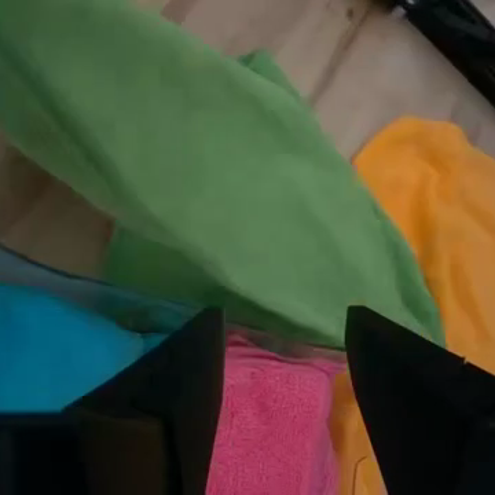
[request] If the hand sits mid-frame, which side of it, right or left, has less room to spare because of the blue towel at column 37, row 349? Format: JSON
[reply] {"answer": "left"}
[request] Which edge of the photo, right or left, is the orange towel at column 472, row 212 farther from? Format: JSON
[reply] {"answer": "left"}
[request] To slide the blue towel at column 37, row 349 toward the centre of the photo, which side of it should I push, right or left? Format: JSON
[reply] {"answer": "left"}
